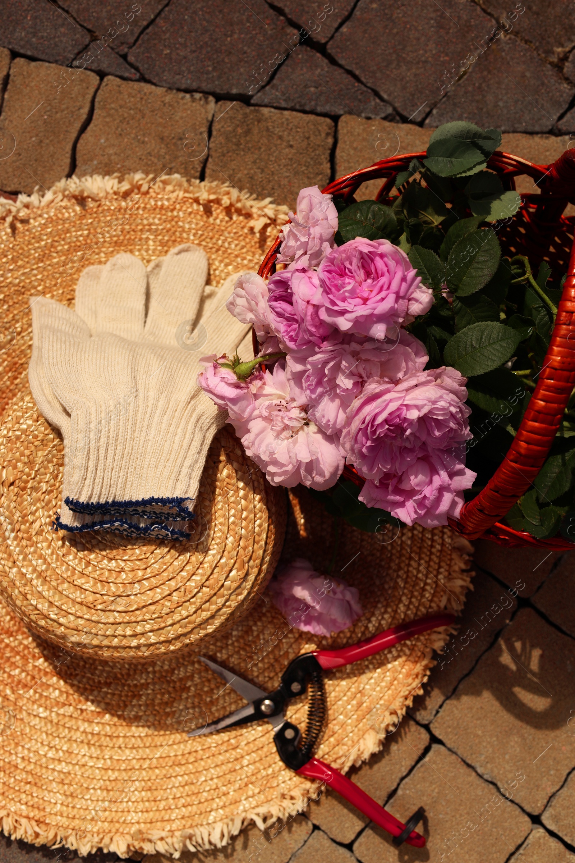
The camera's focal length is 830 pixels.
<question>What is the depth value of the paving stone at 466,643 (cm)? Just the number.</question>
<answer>60.2</answer>
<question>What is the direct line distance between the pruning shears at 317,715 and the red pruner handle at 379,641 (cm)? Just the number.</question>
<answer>6.3</answer>
